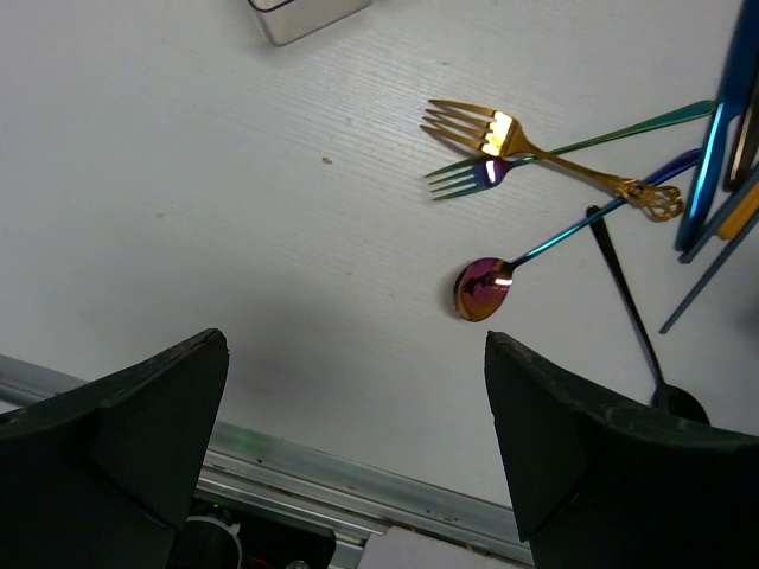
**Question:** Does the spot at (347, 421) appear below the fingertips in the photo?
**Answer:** Yes.

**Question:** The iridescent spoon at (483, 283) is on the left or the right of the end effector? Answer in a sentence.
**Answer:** I'm going with right.

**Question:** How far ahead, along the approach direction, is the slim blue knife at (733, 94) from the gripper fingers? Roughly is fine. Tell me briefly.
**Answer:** Still 23 centimetres.

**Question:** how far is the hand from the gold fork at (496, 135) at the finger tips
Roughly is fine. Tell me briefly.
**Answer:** Around 22 centimetres to the gold fork at (496, 135).

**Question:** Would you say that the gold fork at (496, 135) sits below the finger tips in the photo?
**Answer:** No.

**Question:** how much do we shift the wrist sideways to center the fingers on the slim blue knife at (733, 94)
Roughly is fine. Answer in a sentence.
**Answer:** It's 26 centimetres right.

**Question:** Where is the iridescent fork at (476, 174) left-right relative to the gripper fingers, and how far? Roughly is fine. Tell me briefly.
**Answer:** Should be 8 centimetres right.

